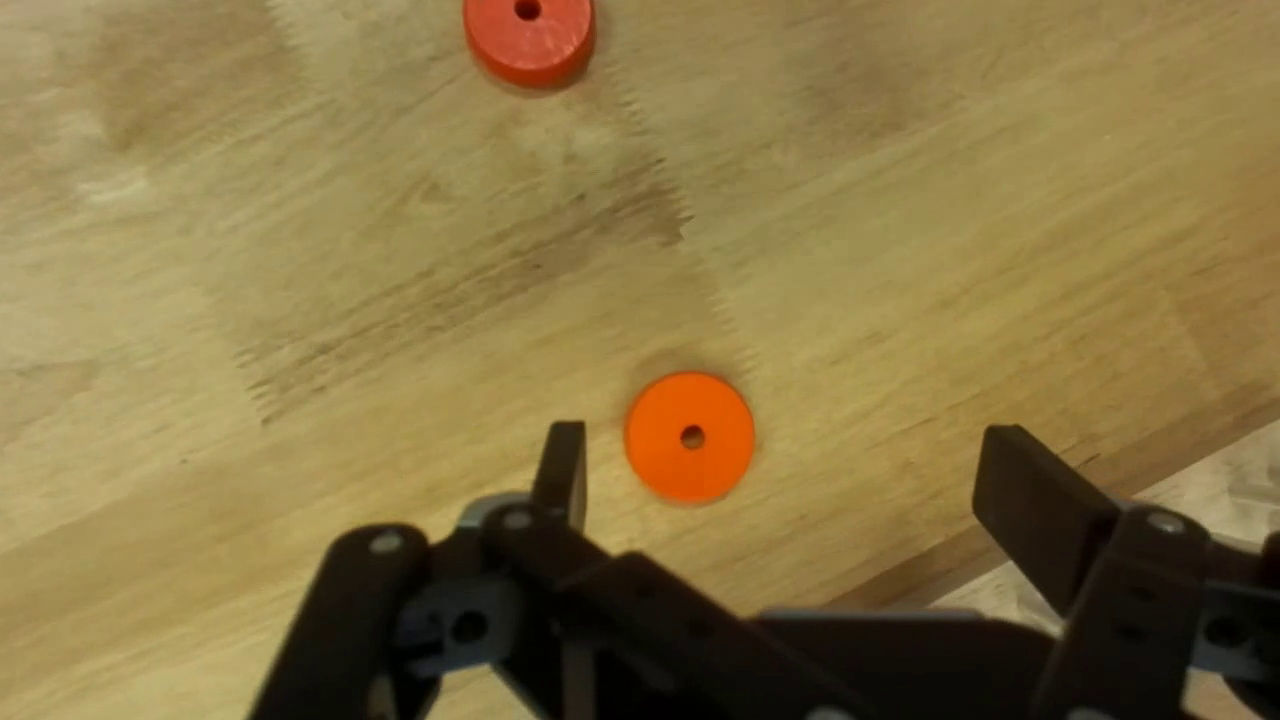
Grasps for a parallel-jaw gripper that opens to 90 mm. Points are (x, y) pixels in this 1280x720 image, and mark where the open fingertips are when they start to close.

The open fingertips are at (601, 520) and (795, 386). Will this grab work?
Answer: Yes

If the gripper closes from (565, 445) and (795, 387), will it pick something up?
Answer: Yes

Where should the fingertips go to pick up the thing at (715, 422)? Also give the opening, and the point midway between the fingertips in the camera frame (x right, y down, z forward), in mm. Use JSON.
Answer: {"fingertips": [[641, 526], [728, 344]], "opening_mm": 58, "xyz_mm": [12, 20, 212]}

